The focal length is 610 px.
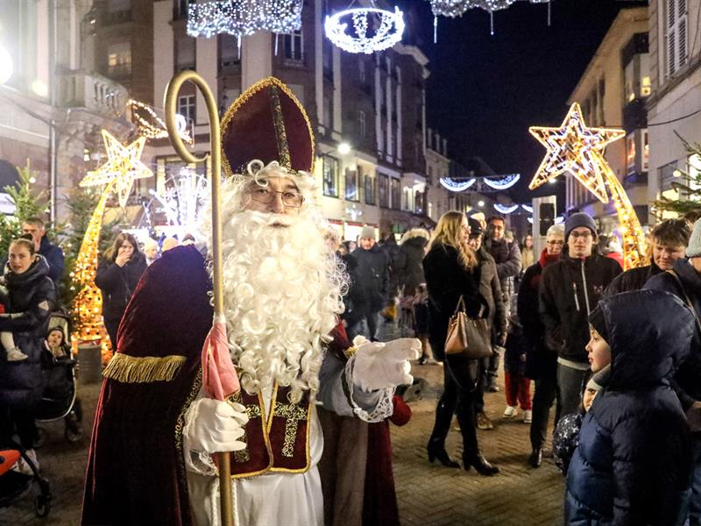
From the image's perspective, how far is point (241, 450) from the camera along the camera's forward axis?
87.7 inches

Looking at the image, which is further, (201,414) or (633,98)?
(633,98)

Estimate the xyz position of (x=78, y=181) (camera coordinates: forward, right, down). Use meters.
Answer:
(16.27, -7.24, -2.18)

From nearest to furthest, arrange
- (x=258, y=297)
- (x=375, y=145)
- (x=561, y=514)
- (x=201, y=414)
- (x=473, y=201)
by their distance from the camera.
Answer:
(x=201, y=414) < (x=258, y=297) < (x=561, y=514) < (x=375, y=145) < (x=473, y=201)

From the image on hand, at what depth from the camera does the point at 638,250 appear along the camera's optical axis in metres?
7.01

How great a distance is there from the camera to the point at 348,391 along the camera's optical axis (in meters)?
2.43

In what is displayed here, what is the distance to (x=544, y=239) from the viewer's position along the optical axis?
12062mm

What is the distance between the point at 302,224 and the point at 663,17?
601 inches

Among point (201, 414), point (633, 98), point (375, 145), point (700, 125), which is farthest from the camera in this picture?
point (375, 145)

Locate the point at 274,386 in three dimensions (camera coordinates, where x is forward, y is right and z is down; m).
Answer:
(2.37, -0.29, 0.48)

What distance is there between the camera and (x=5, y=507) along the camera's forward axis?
4.26 m

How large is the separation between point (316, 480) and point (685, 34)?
1423 centimetres

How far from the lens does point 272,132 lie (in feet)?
8.32

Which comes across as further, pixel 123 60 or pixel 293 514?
pixel 123 60

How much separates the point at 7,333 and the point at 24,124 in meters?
10.8

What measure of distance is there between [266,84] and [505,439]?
15.3ft

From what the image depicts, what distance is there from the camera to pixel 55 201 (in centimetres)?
1554

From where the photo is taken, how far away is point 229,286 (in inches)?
92.8

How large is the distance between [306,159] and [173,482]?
1373 mm

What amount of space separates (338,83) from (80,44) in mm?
18367

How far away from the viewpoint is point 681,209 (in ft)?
20.0

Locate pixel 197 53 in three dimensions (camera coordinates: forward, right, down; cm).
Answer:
(2956, -739, -1010)

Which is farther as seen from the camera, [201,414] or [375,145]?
[375,145]
